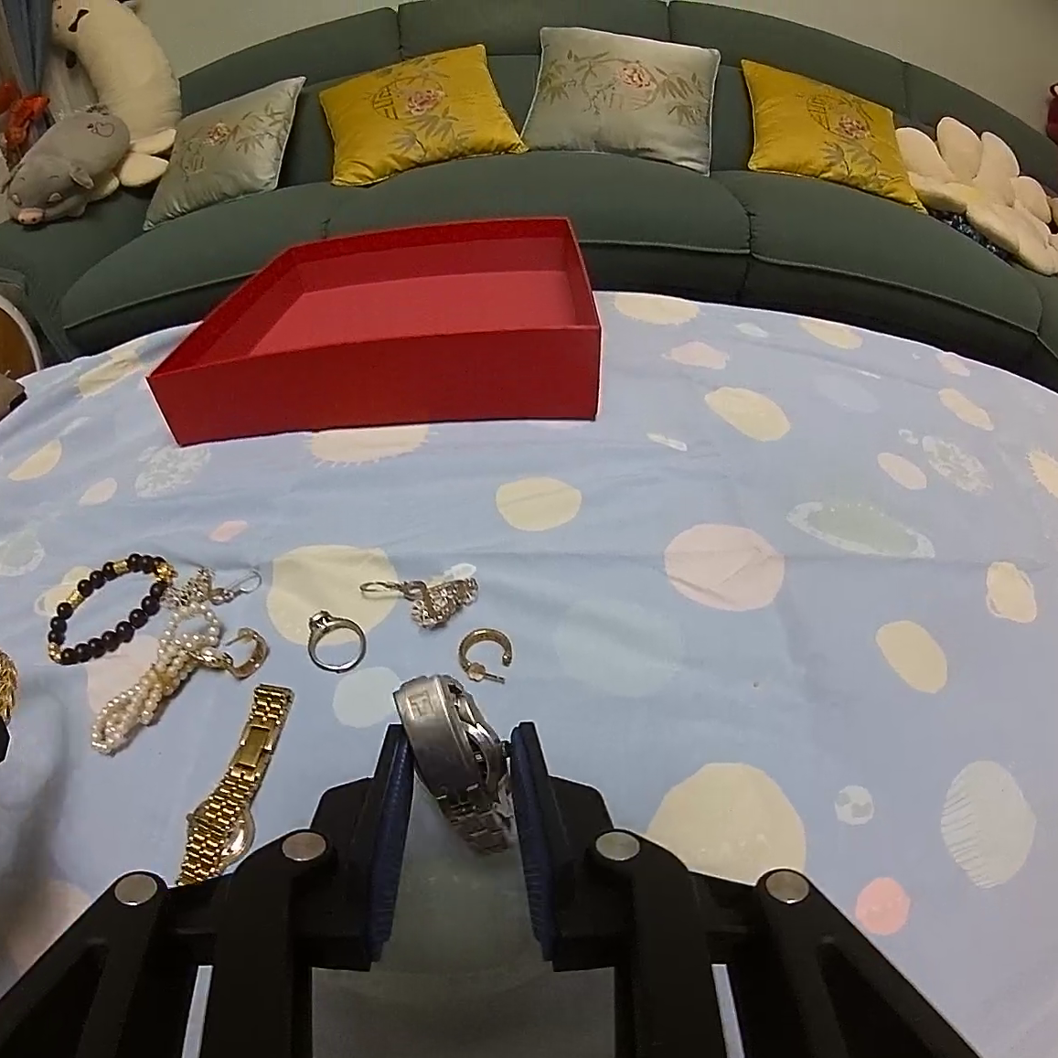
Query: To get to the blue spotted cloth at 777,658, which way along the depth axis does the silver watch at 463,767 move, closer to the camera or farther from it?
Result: farther
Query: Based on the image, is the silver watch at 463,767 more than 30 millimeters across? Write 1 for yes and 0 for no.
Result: 0
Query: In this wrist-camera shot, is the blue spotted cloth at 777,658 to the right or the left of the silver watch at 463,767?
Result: right
